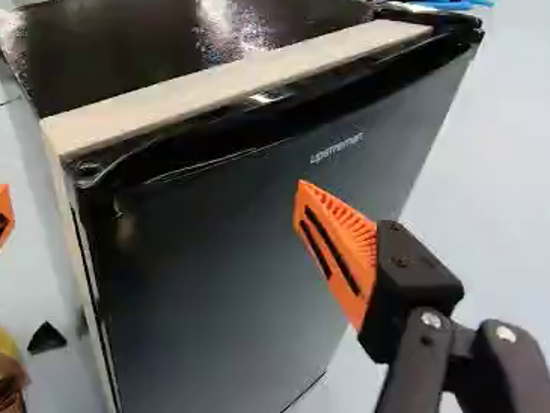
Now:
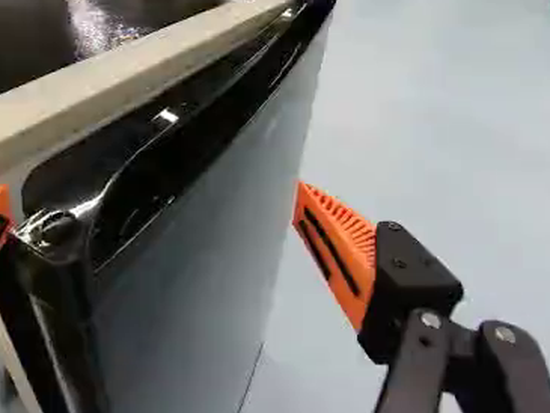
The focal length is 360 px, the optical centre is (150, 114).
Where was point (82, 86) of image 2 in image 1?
[181, 101]
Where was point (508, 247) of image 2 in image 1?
out of view
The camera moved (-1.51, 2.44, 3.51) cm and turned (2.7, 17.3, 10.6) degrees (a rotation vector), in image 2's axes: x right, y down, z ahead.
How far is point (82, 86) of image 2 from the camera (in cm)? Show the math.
Same point in image 1: (181, 101)
Lens distortion: small
Without the rotation = (181, 101) rotated by (-2.7, -17.3, -10.6) degrees = (70, 123)
Shift in y = 123 - 86 = 37 px
Pixels from centre = 123 - 114 = 9 px
Depth = (focal length × move down - pixels from centre × move ahead) / shift = (360 × 2.44 - 9 × 3.51) / 37 = (878.4 - 31.59) / 37 = 846.81 / 37 = 22.9 cm
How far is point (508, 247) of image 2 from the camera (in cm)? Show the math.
Same point in image 1: out of view, so can't triangulate
Depth ≈ 103.9 cm
